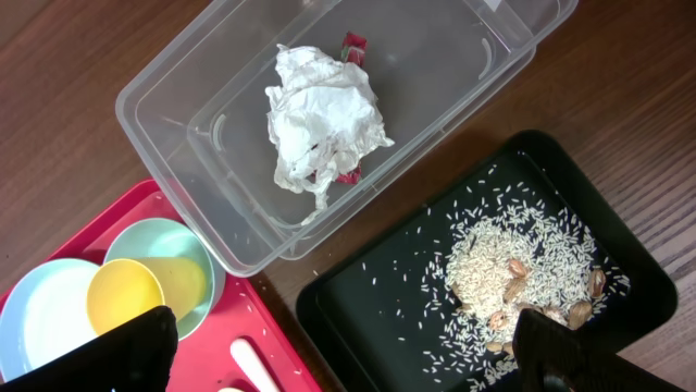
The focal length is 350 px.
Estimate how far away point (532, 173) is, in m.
0.329
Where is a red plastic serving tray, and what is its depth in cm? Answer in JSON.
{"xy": [207, 370], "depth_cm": 37.1}
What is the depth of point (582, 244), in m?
0.319
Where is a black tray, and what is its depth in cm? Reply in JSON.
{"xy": [353, 327], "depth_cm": 35.0}
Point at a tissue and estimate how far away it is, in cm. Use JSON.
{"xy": [324, 118], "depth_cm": 31.3}
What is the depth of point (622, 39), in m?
0.321
